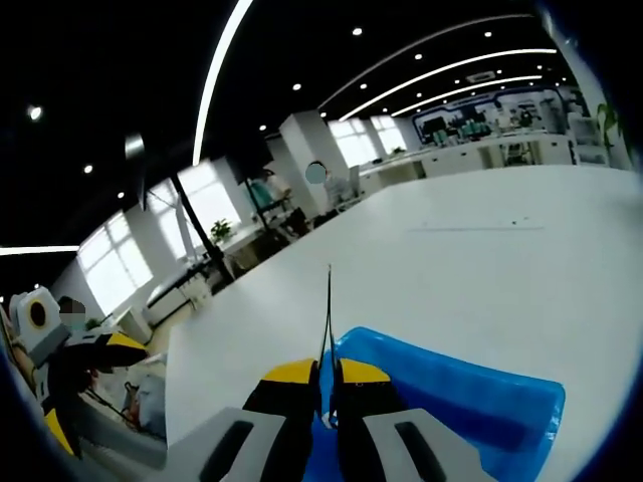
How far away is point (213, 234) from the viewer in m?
2.836

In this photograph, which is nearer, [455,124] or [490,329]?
[490,329]

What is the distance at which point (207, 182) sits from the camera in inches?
142.31

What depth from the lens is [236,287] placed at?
58.5 centimetres

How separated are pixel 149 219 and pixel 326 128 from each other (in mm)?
3970

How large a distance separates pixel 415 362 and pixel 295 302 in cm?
26.6

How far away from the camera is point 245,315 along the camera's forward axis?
15.45 inches

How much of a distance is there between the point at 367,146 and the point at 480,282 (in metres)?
5.954

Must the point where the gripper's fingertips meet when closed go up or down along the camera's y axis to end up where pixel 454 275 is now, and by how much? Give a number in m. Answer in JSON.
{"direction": "up", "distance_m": 0.038}

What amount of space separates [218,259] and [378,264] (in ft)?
2.219

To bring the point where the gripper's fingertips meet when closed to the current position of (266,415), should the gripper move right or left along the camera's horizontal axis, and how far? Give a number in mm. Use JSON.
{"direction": "left", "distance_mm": 22}

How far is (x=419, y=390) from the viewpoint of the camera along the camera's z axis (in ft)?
0.415

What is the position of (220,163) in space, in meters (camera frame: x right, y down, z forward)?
(-2.158, -1.973, 3.736)

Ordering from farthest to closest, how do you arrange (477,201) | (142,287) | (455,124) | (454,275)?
(455,124) → (142,287) → (477,201) → (454,275)

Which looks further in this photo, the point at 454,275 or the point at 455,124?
the point at 455,124

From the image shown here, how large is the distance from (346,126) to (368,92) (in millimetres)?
1285

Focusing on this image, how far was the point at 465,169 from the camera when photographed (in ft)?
6.131

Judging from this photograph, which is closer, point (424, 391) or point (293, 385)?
point (293, 385)

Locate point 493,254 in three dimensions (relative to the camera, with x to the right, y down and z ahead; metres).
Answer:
(0.238, -0.004, 0.229)

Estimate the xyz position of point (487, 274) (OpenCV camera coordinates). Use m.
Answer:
(0.203, 0.021, 0.206)

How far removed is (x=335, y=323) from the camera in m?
0.267

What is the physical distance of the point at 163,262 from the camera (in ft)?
10.445

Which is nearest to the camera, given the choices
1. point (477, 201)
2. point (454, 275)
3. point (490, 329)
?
point (490, 329)

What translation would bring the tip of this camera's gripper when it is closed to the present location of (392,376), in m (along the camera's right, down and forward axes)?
(0.052, 0.035, 0.022)

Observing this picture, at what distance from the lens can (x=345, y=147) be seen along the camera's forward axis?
4846 mm

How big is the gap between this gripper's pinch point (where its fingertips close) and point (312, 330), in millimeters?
151

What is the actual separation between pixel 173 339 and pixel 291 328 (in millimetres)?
391
